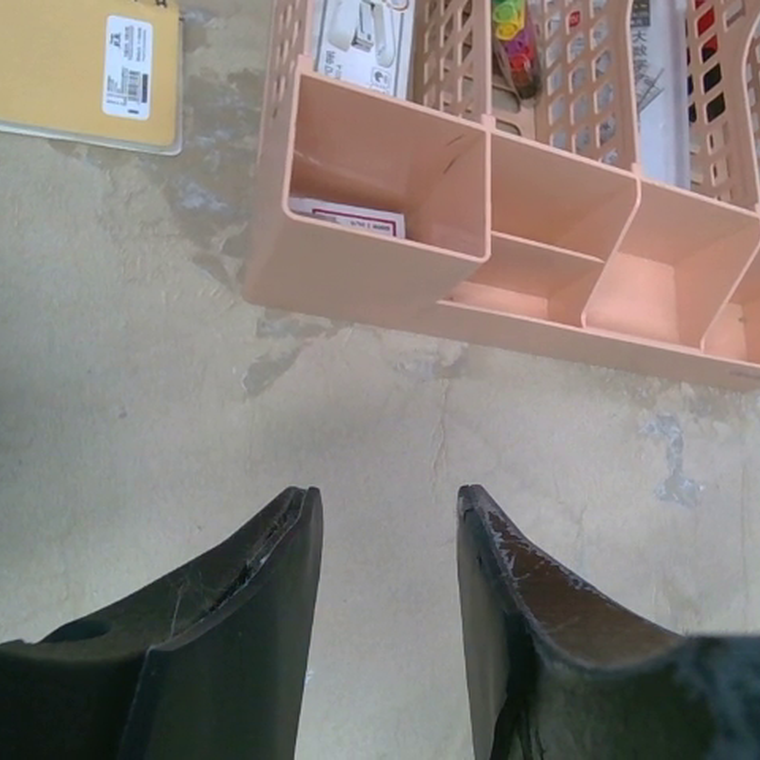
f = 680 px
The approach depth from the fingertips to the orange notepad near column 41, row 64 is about 22.4 centimeters.
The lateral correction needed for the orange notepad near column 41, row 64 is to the left.
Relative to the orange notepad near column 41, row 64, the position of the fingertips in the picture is lower.
